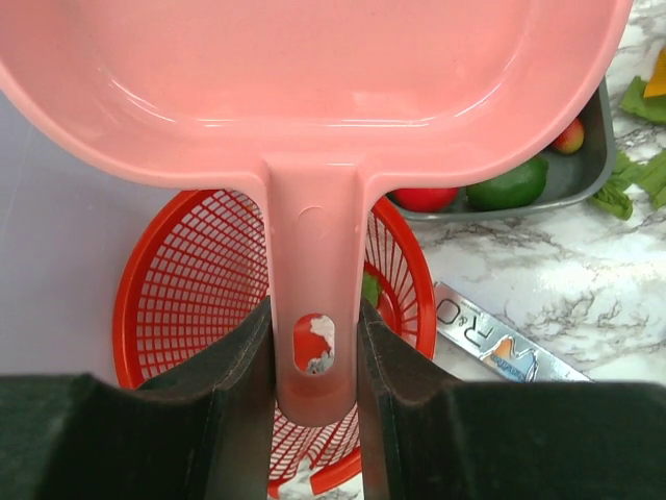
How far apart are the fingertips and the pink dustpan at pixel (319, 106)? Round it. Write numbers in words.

Seven centimetres

